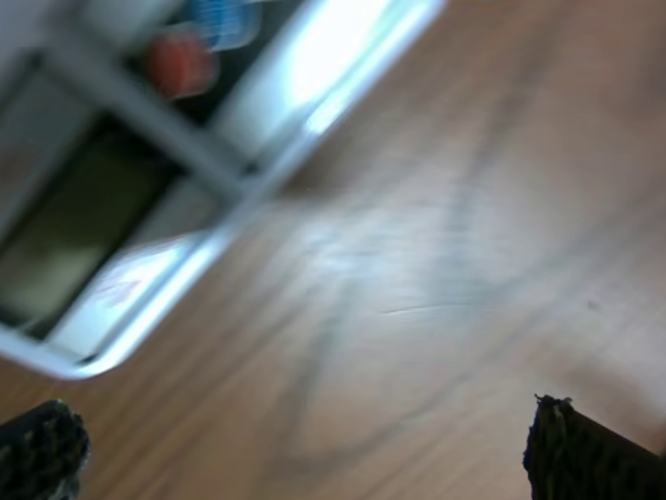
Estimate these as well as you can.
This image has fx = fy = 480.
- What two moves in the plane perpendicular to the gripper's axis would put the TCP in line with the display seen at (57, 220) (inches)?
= left: 2.4, up: 1.2
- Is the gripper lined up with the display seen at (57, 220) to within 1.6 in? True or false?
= false
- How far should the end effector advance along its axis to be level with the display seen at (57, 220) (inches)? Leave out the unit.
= 1.5
